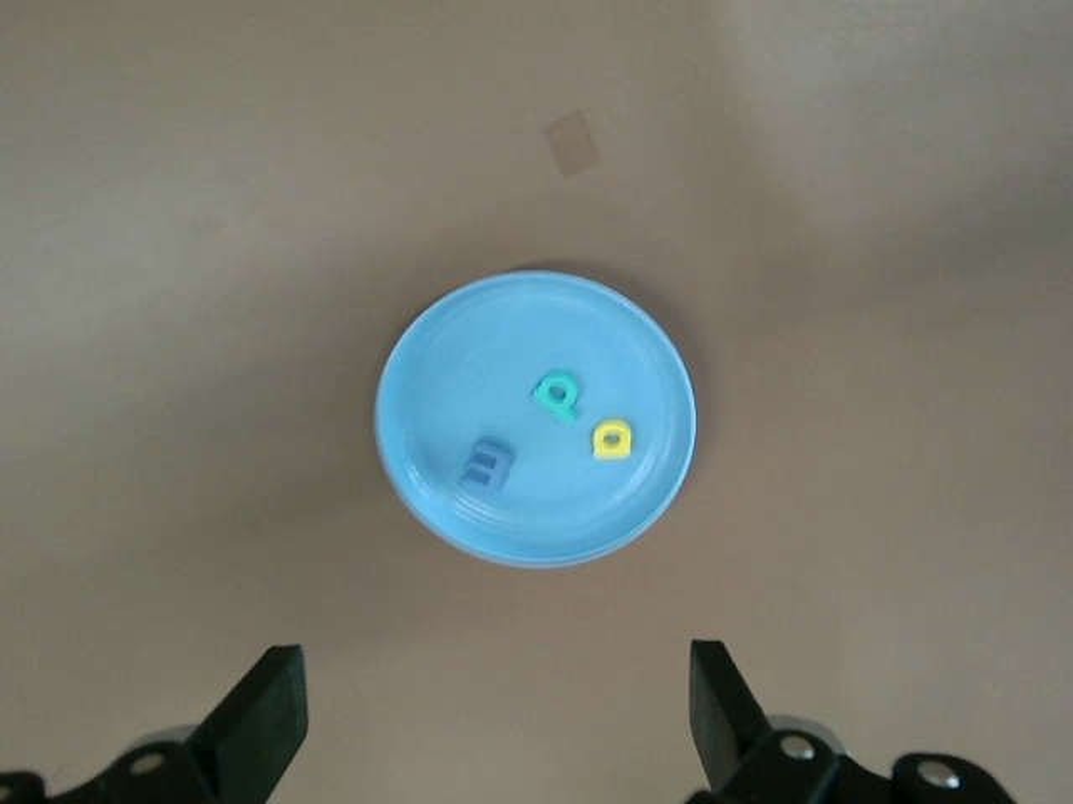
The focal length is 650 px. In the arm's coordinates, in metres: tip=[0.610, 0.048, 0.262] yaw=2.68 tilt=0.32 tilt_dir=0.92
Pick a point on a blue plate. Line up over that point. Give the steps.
Blue plate: at (539, 414)
Going straight down, the gripper lands at: (549, 347)
Offset right in the image ≈ -0.007 m
Offset up in the image ≈ -0.045 m
Image right, in the arm's axes = (cos(yaw), sin(yaw)) = (cos(2.68), sin(2.68)) = (-0.895, 0.445)
Image up, in the arm's axes = (-sin(yaw), cos(yaw)) = (-0.445, -0.895)
Move = offset right × image right + offset up × image up = -0.007 × (-0.895, 0.445) + (-0.045) × (-0.445, -0.895) = (0.026, 0.037) m
Target = tip + move = (0.610, 0.048) + (0.026, 0.037) = (0.636, 0.085) m
Length of the move = √(0.026² + 0.037²) = 0.045 m
Lined up to begin with (within 0.02 m)? 0.045 ≥ 0.02, so no
